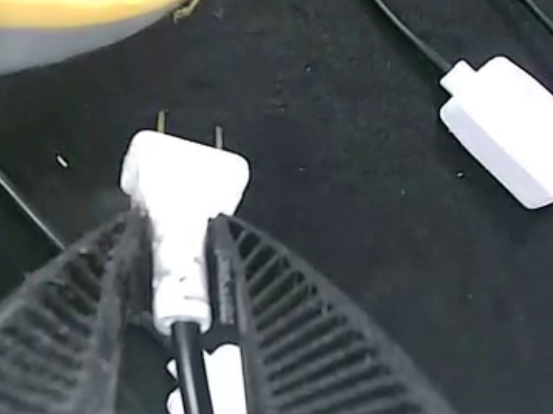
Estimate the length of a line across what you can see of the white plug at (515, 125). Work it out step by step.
True size ≈ 3.2 cm
Edge pixels: (480, 161), (548, 92)
Size in pixels = √((548 - 480)² + (161 - 92)²) = 97 px
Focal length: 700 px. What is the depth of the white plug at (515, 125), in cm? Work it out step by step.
Depth = focal length × true size / size in pixels = 700 × 3.2 / 97 = 23.1 cm
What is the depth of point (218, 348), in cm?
21.8
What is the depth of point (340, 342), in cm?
9.5
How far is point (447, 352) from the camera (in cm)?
23.5
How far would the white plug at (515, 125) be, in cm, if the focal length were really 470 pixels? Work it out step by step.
Depth = focal length × true size / size in pixels = 470 × 3.2 / 97 = 15.5 cm
